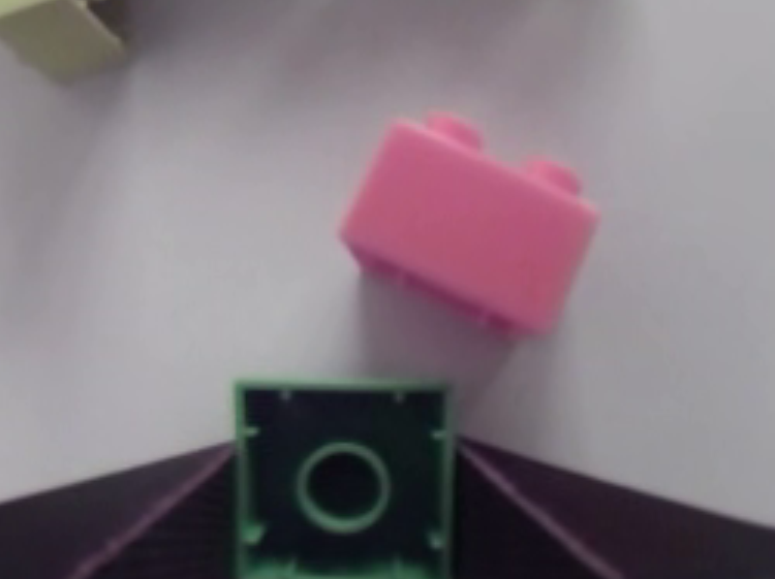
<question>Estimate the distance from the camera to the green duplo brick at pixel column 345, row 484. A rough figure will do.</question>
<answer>~99 mm</answer>
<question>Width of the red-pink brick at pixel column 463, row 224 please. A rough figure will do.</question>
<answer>~20 mm</answer>
